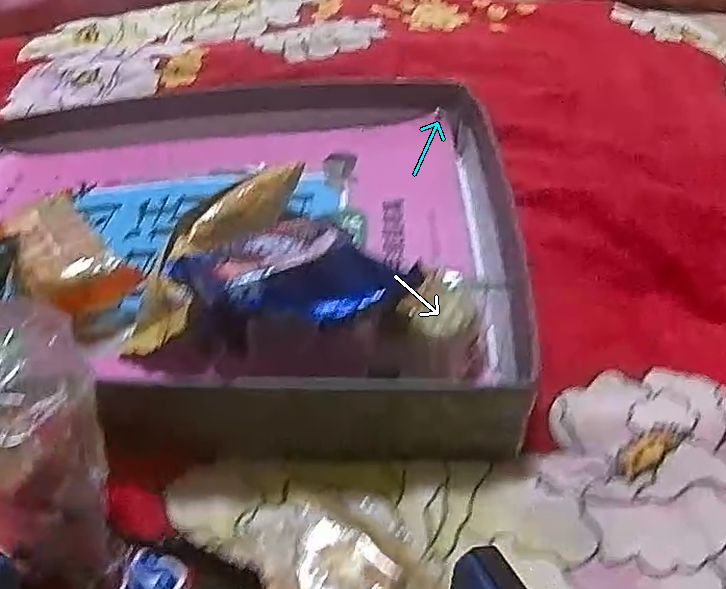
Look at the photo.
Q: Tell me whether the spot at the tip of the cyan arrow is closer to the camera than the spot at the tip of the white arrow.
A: No
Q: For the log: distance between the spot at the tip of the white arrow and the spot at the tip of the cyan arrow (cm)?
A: Approximately 17.5 centimetres
